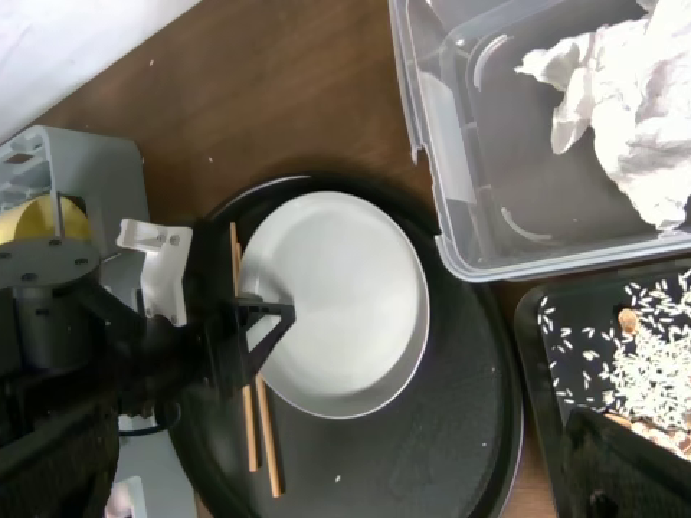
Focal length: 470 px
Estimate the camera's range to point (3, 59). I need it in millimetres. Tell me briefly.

Along the camera's viewing axis, point (3, 59) is 501 mm out.

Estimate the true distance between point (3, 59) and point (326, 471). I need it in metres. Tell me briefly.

The real-world distance between point (3, 59) and point (326, 471) is approximately 0.549 m.

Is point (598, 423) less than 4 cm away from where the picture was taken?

no

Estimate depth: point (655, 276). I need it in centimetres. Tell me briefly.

The depth of point (655, 276) is 29.1 cm.

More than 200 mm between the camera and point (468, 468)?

yes

